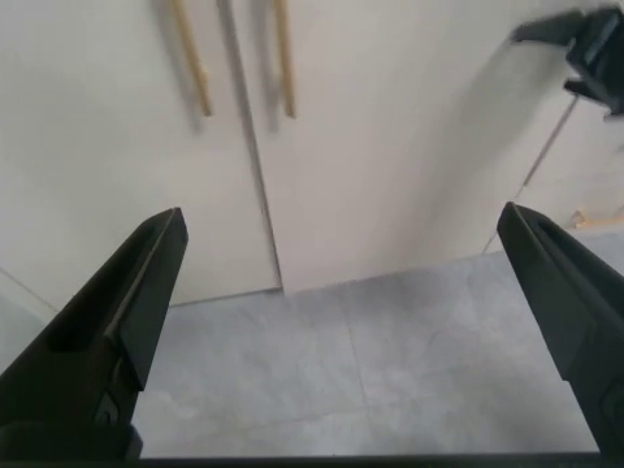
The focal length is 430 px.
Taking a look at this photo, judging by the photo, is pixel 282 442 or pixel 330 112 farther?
pixel 282 442

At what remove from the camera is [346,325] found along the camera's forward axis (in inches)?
33.31

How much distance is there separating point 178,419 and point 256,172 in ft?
1.70

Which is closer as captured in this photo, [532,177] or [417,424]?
[532,177]

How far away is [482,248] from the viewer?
77.8 cm

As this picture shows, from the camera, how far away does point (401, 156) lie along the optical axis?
1.705ft

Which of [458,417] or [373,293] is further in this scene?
[373,293]

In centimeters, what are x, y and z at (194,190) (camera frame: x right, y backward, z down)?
(-14.1, -49.9, -5.2)

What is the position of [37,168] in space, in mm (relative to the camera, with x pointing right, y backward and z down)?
(-283, -427, -67)

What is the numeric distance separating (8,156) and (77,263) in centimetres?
20.8

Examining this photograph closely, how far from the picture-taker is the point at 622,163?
0.62 m

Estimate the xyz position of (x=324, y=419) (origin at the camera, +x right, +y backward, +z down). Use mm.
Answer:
(21, -761, 339)

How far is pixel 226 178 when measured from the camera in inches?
19.37

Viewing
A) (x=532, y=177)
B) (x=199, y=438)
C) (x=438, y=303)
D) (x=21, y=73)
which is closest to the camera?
(x=21, y=73)

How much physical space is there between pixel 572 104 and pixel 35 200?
2.085 ft

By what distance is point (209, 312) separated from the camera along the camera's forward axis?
2.792 feet

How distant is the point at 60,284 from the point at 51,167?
0.849ft

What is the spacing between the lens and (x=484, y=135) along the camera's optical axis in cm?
51.7

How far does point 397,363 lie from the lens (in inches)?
32.05

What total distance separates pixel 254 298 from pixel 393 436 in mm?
374

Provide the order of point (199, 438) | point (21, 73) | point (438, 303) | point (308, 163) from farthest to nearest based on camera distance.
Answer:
1. point (438, 303)
2. point (199, 438)
3. point (308, 163)
4. point (21, 73)

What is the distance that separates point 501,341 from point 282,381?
44.5 cm

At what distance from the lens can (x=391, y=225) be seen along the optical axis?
64.8 cm
